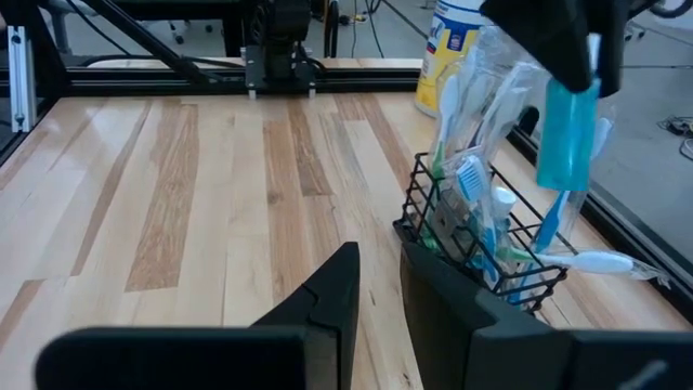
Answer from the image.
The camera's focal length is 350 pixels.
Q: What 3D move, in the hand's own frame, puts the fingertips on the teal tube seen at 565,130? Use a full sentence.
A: In the end effector's own frame, reaching the teal tube seen at 565,130 takes a move of 4.6 inches right, 0.8 inches up and 4.3 inches forward.
